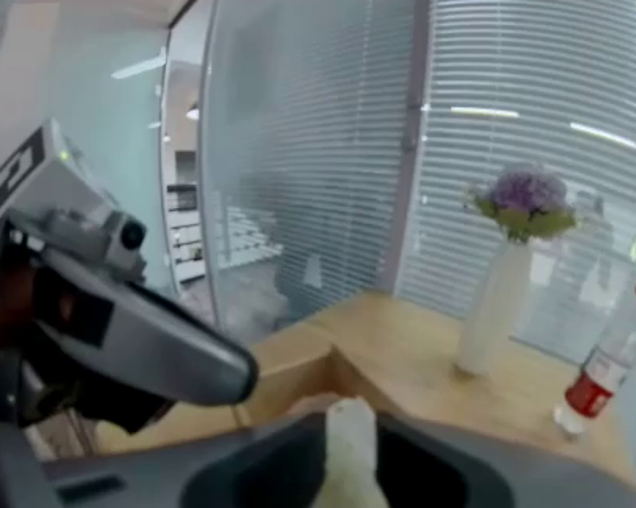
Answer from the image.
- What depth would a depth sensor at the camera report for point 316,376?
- Roughly 23.3 cm.
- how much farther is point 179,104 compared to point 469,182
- 287.9 cm.
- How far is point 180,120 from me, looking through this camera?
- Its depth is about 340.3 cm.
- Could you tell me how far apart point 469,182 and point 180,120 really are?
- I'd say 433.6 cm.
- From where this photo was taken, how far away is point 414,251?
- The camera is 55.5 cm from point 414,251.
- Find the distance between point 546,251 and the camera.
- 35.7 cm.
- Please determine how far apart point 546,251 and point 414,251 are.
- approx 29.5 cm
